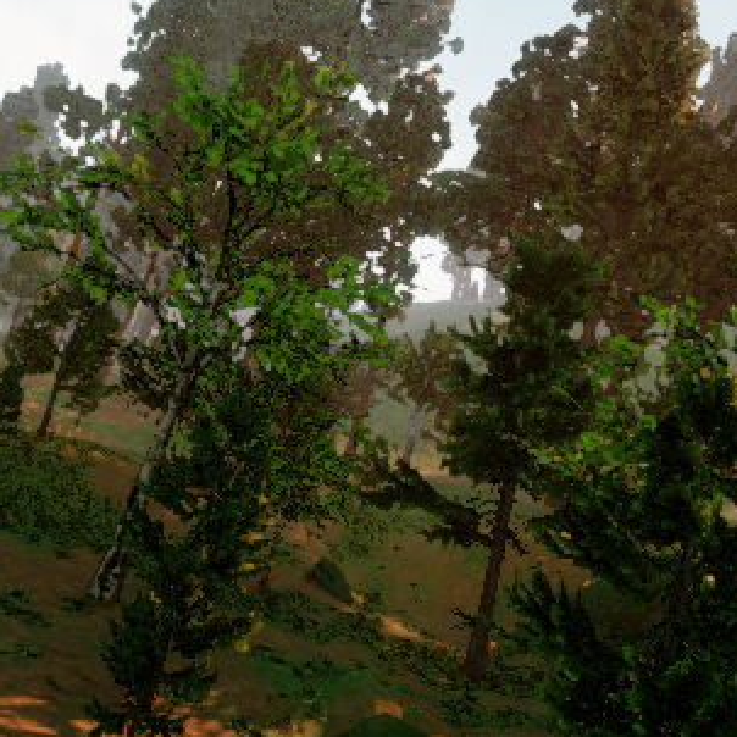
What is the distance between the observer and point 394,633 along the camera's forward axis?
2795 cm

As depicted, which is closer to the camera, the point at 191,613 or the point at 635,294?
the point at 191,613

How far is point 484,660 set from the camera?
2560 centimetres

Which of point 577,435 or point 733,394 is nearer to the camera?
point 733,394

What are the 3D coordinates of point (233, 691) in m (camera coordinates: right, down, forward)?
(-3.02, 6.73, 17.63)

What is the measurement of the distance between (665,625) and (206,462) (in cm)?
803

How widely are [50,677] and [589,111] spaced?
47.4 m

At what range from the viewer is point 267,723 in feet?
55.8

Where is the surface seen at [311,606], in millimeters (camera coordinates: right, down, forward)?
(-2041, 7424, 26536)

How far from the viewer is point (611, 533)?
12.8 m

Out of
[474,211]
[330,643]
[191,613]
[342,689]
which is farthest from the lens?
[474,211]

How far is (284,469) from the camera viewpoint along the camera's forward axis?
22373 millimetres

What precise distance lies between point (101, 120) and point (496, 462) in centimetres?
4914

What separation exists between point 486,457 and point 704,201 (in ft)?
79.3

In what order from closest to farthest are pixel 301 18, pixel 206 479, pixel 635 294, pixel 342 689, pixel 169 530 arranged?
pixel 206 479 < pixel 342 689 < pixel 169 530 < pixel 635 294 < pixel 301 18

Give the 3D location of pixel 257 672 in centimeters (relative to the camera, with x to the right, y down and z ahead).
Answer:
(-263, 664, 1854)

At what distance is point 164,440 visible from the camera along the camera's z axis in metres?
20.1

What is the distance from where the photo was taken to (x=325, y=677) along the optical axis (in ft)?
62.5

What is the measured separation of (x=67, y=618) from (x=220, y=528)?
5789mm

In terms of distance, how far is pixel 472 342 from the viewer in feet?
89.9

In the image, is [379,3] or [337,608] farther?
[379,3]

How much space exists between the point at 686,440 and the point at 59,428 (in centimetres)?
3777

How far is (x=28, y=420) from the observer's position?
41.2m
